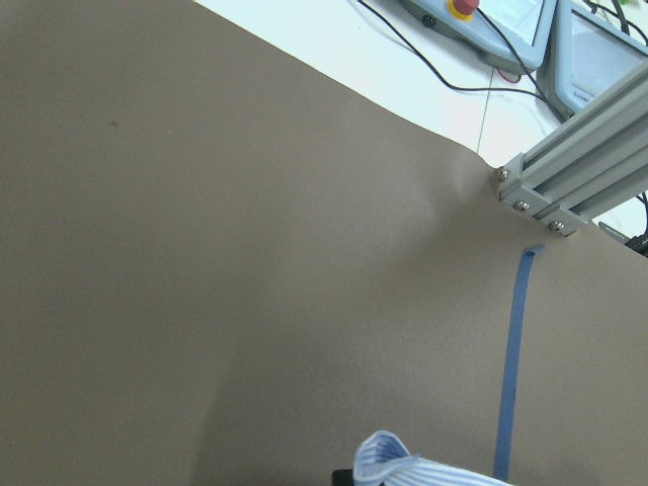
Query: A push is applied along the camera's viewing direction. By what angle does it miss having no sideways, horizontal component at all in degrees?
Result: around 33 degrees
